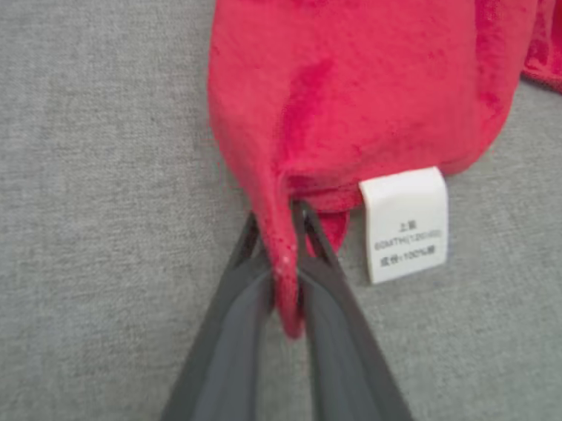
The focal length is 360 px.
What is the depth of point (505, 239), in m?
0.129
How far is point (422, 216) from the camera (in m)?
0.107
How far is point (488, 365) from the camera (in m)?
0.111
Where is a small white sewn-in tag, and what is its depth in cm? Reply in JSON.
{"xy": [404, 196], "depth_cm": 10.4}
